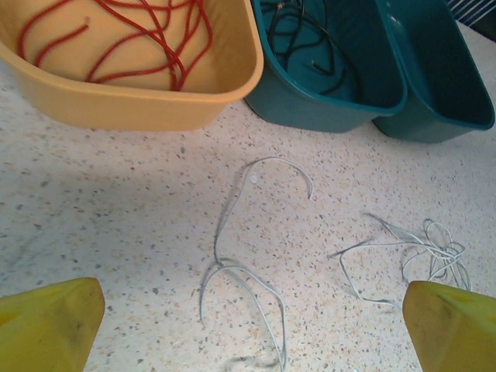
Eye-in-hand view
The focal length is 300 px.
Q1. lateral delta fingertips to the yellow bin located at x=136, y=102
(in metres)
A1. Left: 0.066 metres

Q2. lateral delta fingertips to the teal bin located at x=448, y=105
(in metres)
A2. Right: 0.266 metres

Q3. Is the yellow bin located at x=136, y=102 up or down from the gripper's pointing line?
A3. Up

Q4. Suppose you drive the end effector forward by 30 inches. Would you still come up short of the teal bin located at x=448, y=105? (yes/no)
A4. No

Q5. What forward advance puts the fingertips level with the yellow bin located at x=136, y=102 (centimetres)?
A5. 10.4 centimetres

